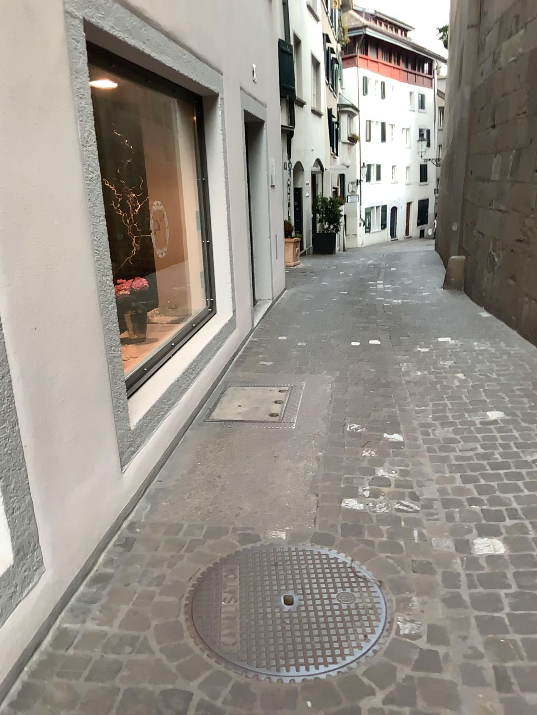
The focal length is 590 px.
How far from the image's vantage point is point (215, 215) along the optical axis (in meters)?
4.82

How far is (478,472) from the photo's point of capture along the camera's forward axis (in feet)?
9.75

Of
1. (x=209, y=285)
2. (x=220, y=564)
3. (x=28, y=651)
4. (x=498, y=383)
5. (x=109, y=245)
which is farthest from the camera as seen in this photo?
(x=209, y=285)

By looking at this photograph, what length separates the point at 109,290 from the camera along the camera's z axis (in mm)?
2510

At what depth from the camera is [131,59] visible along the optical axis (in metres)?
2.94

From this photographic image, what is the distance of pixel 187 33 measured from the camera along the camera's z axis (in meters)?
3.74

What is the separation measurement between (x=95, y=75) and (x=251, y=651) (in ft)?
8.61

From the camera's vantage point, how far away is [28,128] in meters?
1.87

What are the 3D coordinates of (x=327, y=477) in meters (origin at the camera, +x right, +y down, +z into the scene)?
(0.29, 0.62, 3.01)

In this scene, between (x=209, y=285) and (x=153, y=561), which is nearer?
(x=153, y=561)

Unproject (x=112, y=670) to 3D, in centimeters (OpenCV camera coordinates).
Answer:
(-49, 97, 183)

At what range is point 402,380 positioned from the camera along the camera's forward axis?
4398mm

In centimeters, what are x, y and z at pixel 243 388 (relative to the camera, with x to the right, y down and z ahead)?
(-19, 24, 429)

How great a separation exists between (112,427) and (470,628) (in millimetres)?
1587

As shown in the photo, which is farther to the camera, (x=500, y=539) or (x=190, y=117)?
(x=190, y=117)

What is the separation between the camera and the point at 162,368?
3.50 metres

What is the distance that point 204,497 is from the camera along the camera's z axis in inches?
111

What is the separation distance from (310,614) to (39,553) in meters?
0.94

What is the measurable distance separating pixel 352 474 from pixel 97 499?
4.22 ft

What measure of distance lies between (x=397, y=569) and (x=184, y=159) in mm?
3380

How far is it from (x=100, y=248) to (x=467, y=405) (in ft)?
8.30

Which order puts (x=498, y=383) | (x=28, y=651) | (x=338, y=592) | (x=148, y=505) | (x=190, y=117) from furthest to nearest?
1. (x=190, y=117)
2. (x=498, y=383)
3. (x=148, y=505)
4. (x=338, y=592)
5. (x=28, y=651)

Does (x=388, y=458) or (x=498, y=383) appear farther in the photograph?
(x=498, y=383)
